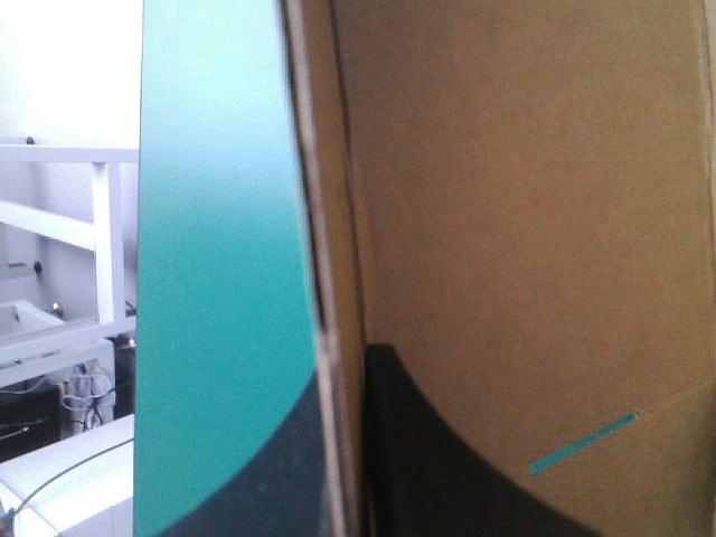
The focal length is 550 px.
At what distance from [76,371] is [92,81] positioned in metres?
1.075

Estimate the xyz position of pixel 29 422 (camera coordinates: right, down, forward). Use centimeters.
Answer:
(-120.2, 67.4, 207.6)

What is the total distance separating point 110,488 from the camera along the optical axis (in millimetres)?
1537

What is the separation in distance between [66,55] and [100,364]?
3.788 ft

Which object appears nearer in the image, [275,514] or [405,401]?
[275,514]

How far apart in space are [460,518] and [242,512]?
0.079 feet

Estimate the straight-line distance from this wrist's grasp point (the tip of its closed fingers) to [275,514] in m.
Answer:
0.059

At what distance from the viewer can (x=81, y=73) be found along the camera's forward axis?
198.7 centimetres

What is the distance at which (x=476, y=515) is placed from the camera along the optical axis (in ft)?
0.200

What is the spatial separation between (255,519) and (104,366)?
2.310 meters

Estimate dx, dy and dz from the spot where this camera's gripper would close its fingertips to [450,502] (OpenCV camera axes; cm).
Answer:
(0.9, -0.2, -5.6)

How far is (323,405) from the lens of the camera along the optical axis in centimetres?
9.0

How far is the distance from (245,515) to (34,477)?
6.274ft

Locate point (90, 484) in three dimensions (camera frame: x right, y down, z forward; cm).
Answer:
(-73.2, 67.9, 155.4)

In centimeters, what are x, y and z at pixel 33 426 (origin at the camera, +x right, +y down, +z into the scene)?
(-119.4, 69.4, 208.3)

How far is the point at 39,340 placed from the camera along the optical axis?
2.002 metres

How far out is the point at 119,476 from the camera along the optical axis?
5.177 ft

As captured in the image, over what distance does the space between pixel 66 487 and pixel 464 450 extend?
181.7cm

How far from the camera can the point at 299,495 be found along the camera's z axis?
66 mm

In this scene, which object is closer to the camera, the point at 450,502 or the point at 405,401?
the point at 450,502

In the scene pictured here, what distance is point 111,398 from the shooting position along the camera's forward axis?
2.152 metres

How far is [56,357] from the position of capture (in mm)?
2055
